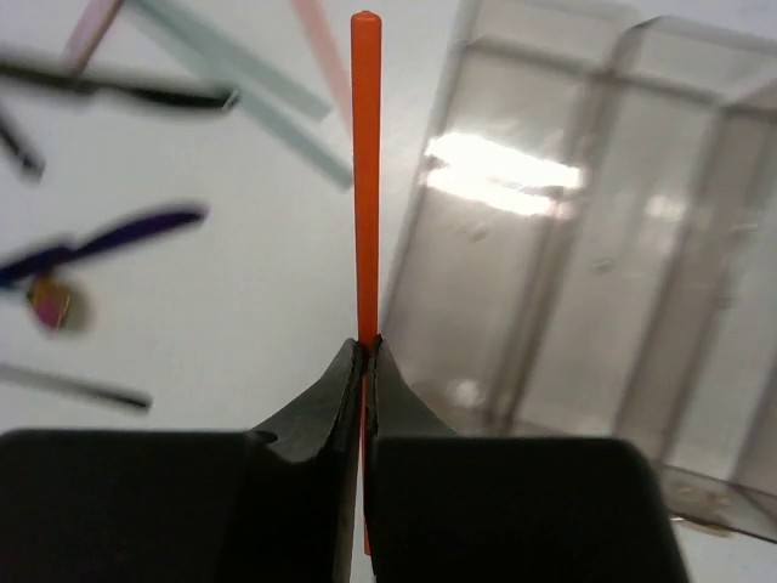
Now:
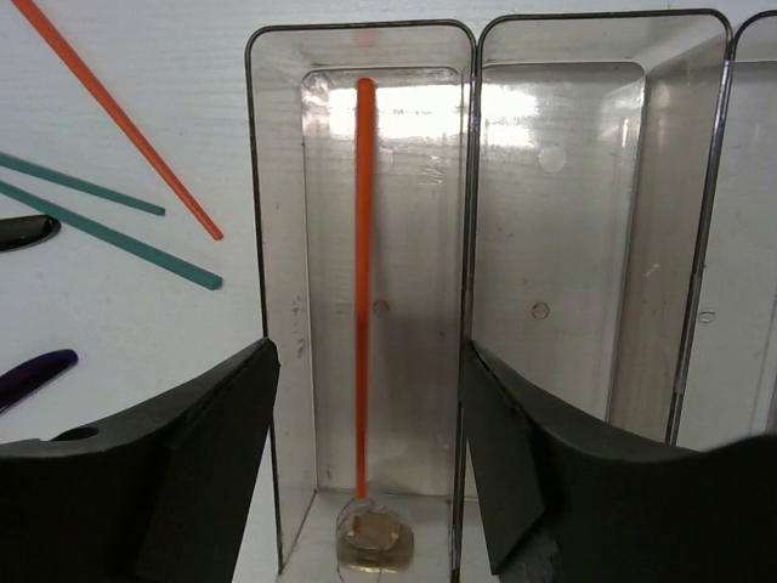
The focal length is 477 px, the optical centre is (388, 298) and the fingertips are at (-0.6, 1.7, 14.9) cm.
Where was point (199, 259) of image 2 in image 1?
[343, 160]
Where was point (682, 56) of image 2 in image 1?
[757, 93]
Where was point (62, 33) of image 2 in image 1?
out of view
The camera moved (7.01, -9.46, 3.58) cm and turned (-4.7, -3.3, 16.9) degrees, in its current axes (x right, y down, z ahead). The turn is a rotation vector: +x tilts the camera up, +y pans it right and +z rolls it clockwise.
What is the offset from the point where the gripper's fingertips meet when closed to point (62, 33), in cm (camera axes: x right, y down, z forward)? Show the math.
Same point in image 1: out of view, so can't triangulate
Depth by eye ≈ 22.3 cm
Right of the camera ≈ -15.5 cm
Down from the camera ≈ -12.6 cm
Offset = (right, down, depth) − fingertips = (-15.5, -12.6, 22.3) − (-0.6, 1.7, 14.9) = (-14.9, -14.3, 7.4) cm
Would closing now pinch that exact spot? no
